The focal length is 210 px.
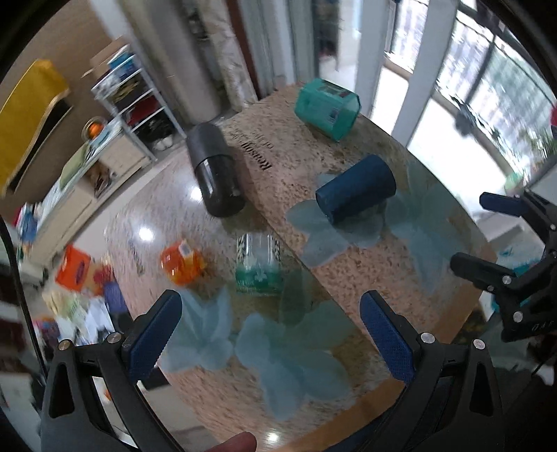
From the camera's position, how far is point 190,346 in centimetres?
30.4

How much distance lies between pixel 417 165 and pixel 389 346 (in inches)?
16.39

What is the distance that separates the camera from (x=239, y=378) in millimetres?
279

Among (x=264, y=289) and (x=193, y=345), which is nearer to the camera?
(x=264, y=289)

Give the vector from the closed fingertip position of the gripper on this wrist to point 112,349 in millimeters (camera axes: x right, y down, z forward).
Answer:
(-61, 10, -76)

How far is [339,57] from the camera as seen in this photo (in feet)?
4.698

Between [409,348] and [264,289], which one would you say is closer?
[409,348]

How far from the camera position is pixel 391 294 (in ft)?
0.949

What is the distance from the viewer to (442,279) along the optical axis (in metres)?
0.279

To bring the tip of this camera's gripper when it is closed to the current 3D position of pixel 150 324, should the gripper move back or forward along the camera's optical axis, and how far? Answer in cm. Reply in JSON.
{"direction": "back", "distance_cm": 5.5}

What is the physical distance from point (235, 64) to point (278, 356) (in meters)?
1.571

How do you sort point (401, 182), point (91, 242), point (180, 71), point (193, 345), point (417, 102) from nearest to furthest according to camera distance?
point (193, 345)
point (401, 182)
point (417, 102)
point (180, 71)
point (91, 242)

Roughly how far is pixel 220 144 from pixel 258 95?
1.514 meters

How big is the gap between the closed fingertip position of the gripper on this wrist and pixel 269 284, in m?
0.139

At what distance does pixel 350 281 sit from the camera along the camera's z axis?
12.08 inches

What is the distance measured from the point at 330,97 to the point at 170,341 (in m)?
0.511

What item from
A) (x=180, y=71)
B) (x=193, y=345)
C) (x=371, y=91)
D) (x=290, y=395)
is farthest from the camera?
(x=180, y=71)

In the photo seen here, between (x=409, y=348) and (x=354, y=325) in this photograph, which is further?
(x=354, y=325)

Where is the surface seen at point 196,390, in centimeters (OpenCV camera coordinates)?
(-13.4, 27.7, 27.6)

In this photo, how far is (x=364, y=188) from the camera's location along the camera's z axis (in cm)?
28.7

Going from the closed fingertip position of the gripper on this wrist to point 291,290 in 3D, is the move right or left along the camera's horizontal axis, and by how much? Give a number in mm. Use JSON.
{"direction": "right", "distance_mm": 26}

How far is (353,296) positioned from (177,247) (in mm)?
277

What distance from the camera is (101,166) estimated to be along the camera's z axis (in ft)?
4.288

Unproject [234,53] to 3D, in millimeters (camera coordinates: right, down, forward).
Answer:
(-258, -1164, 1019)

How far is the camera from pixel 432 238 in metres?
0.305

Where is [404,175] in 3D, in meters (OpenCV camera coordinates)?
(0.253, -0.109, 0.350)

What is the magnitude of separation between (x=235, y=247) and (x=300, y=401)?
278mm
